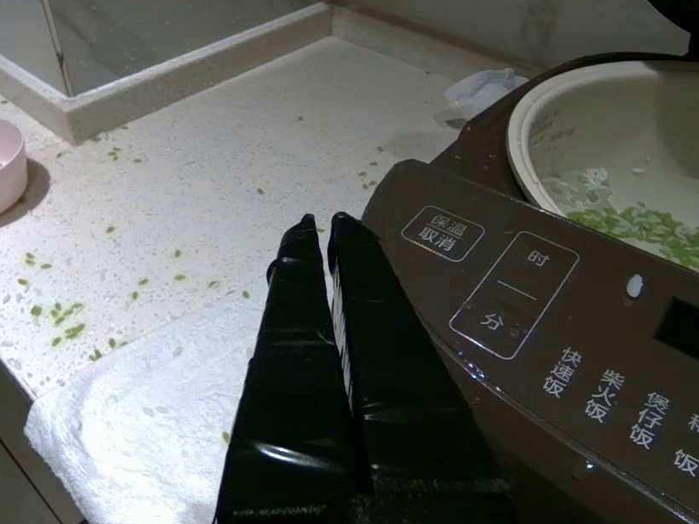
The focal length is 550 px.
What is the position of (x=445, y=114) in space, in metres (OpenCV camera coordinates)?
(0.088, -0.137, 0.521)

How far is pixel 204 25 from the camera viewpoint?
57.0 cm

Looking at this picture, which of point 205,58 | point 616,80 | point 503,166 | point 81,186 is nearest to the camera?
point 503,166

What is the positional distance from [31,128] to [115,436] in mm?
356

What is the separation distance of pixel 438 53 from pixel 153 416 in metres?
0.510

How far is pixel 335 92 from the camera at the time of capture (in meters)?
0.546

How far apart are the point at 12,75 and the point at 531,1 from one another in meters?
0.543

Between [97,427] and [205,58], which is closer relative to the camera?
[97,427]

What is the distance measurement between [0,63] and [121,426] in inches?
18.07

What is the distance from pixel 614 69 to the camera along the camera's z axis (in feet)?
1.045

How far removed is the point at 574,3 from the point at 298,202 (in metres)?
0.368

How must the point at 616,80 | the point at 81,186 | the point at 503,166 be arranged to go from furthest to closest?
the point at 81,186 → the point at 616,80 → the point at 503,166

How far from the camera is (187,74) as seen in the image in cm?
55.7

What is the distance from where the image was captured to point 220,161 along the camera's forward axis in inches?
17.90

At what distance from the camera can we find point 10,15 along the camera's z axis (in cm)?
49.1

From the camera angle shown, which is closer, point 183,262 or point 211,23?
point 183,262

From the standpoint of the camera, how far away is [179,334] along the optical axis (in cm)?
33.3

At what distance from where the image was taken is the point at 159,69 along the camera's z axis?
0.537 m

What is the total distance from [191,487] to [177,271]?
0.153m

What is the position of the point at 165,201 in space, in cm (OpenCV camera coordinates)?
(-14.6, -4.8, 41.8)

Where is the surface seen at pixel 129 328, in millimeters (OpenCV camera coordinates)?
(-141, 43, 336)

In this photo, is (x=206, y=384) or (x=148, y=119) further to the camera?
(x=148, y=119)

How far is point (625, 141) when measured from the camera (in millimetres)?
340
